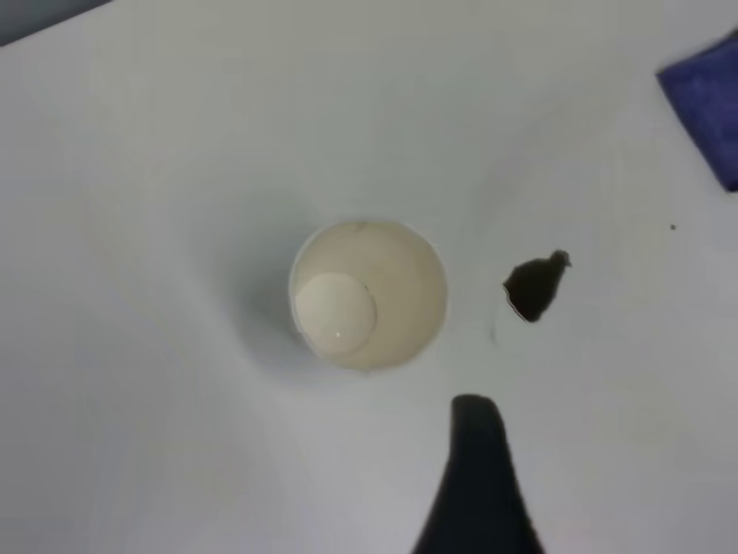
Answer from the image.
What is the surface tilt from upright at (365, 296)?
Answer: 87 degrees
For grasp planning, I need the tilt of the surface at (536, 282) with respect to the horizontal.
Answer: 0 degrees
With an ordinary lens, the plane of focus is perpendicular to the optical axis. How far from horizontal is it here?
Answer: 16 degrees
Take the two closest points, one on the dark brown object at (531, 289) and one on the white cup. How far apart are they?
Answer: 5.2cm
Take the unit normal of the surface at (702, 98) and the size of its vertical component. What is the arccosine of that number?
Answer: 17 degrees
